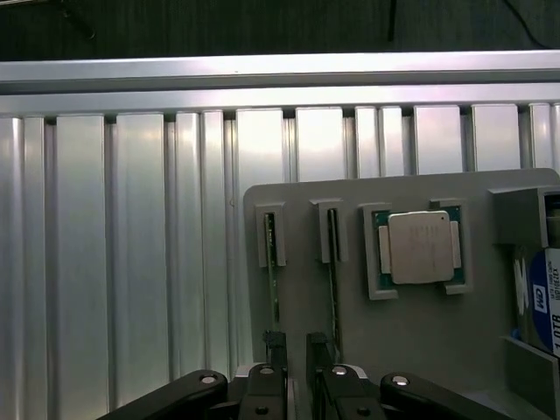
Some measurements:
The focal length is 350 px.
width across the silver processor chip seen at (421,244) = 3.8 cm
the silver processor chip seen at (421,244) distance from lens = 20.6 cm
